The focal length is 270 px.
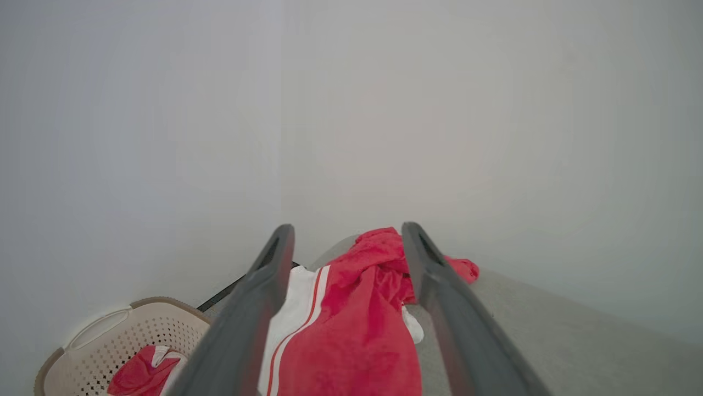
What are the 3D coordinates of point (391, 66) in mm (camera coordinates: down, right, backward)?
(-235, 82, -514)

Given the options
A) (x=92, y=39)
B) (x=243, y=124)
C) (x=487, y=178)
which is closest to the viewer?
(x=92, y=39)

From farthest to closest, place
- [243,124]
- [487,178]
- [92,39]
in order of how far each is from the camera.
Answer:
[243,124] → [487,178] → [92,39]

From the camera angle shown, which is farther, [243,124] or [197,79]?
[243,124]

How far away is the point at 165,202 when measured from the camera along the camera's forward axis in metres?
0.514

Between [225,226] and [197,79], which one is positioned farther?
[225,226]

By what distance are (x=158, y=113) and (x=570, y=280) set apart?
800mm

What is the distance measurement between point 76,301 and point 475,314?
626 millimetres

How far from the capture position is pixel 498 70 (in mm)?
438

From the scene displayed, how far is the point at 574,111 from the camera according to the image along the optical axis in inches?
16.14

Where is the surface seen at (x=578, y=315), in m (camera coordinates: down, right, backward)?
(0.163, 0.294, -0.330)

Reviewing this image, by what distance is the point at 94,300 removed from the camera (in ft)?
1.477

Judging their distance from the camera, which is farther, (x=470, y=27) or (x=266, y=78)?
(x=266, y=78)

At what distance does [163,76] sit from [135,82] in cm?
4.6

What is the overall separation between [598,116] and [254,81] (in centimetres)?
64.4

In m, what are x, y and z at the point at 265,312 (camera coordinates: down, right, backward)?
(0.033, -0.023, -0.072)

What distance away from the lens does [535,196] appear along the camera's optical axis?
468 millimetres

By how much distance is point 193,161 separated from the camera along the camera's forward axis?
0.539m

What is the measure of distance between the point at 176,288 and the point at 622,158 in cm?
87.6

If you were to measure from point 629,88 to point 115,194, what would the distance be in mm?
821

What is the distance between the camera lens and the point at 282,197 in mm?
760

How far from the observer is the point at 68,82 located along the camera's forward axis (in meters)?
0.351

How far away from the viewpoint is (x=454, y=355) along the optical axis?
2.44 inches
